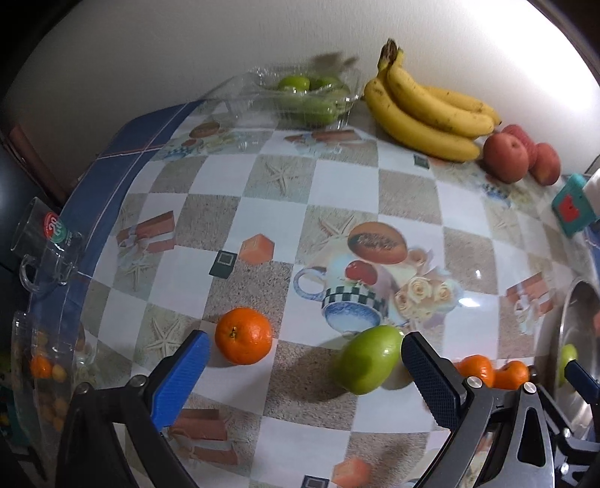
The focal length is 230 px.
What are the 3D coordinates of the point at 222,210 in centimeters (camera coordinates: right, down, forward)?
(-8.0, -5.3, 21.2)

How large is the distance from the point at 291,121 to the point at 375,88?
0.398 feet

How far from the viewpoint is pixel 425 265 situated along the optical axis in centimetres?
17.9

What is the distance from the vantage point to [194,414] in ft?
0.46

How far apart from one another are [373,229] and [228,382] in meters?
0.17

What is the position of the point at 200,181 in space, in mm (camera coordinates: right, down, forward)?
(-116, -94, 229)

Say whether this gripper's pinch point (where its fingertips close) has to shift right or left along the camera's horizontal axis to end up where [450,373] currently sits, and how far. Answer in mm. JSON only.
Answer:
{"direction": "right", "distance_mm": 57}

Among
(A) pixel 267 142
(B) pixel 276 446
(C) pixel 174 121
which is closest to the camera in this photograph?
(B) pixel 276 446

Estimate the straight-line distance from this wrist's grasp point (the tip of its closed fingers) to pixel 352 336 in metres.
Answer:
0.05

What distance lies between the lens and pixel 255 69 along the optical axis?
272 millimetres

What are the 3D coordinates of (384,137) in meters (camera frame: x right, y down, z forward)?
(0.105, -0.164, 0.251)

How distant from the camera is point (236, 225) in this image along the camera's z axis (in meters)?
0.20

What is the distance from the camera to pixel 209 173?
232 mm

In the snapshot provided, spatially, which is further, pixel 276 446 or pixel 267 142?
pixel 267 142

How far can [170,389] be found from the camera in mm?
65

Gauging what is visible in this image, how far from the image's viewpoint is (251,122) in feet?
0.91

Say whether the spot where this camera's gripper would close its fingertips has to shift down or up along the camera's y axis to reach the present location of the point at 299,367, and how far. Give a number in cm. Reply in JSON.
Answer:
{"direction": "down", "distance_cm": 4.0}

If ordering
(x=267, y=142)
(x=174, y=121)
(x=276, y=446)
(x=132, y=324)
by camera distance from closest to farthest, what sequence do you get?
(x=276, y=446)
(x=132, y=324)
(x=267, y=142)
(x=174, y=121)

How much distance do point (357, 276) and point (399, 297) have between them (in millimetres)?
38

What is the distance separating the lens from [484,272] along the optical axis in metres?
0.17

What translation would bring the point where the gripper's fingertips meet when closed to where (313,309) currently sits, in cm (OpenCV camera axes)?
(0.8, 0.0, 4.2)

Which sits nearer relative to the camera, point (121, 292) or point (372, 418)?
point (372, 418)

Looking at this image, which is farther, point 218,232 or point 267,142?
point 267,142

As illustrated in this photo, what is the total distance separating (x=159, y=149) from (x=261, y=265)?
0.28 meters

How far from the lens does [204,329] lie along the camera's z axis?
17.0 cm

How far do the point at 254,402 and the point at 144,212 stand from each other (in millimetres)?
236

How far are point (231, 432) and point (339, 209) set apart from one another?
0.21 meters
